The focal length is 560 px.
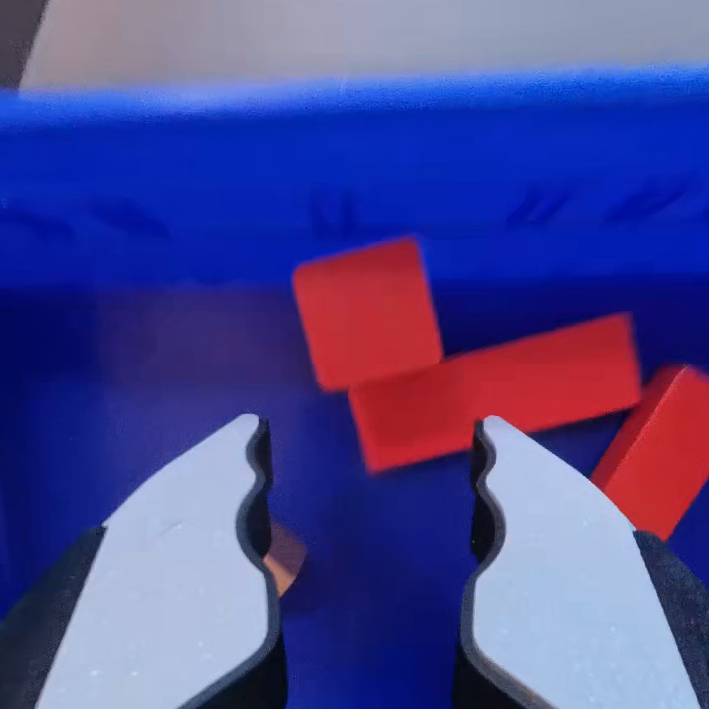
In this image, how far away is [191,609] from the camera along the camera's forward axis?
0.239 ft

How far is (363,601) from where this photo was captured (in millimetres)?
197

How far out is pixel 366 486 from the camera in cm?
19.8

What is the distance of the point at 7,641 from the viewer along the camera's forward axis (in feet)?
0.224

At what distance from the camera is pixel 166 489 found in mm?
99

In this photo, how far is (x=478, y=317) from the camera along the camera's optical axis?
0.647 feet

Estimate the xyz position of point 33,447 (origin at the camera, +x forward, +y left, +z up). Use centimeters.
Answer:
(20.5, 11.6, -3.7)

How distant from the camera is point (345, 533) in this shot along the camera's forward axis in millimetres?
198

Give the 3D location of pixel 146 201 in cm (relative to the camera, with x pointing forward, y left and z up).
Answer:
(13.1, 4.4, 3.0)

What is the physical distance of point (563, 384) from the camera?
0.585 feet

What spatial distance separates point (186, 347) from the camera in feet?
0.666

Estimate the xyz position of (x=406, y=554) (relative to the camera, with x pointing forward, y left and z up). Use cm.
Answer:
(19.7, -2.0, -7.6)
